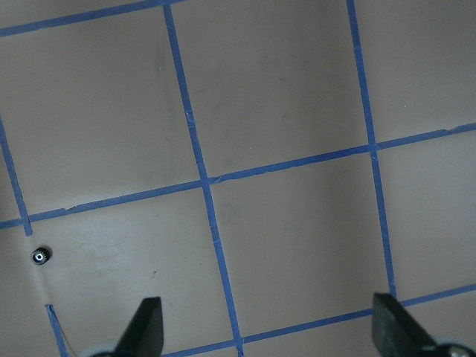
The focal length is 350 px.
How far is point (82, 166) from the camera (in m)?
0.46
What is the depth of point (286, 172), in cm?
47.7
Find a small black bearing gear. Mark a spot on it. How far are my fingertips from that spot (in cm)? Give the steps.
Where the fingertips would meet: at (264, 303), depth ≈ 16.0 cm
Small black bearing gear: at (42, 254), depth ≈ 46.6 cm
Ahead = object depth − fingertip depth = 46.6 − 16.0 = 30.6 cm
Right of the fingertips ≈ -27.8 cm
Down from the fingertips ≈ 4.5 cm
Total distance = √(ahead² + right² + down²) = √(30.6² + (-27.8)² + 4.5²) = 41.6 cm
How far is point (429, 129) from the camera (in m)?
0.48
